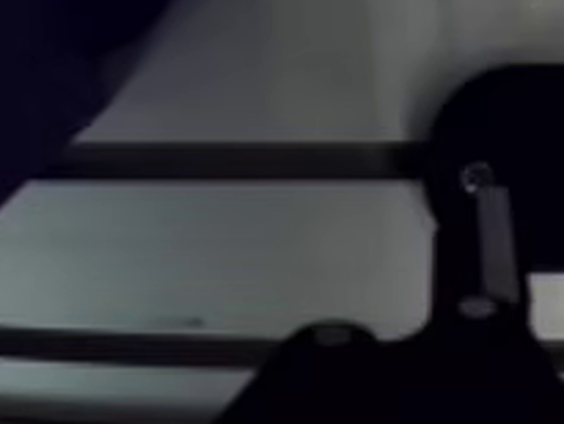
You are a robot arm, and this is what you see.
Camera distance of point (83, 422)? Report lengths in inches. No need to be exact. 11 in.
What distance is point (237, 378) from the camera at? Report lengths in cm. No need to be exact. 26 cm.
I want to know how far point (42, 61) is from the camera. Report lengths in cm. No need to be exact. 20 cm.
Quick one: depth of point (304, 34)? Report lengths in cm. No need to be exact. 23 cm.
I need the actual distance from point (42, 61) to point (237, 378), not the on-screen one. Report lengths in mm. 101 mm.
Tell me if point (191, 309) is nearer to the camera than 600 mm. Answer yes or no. Yes.
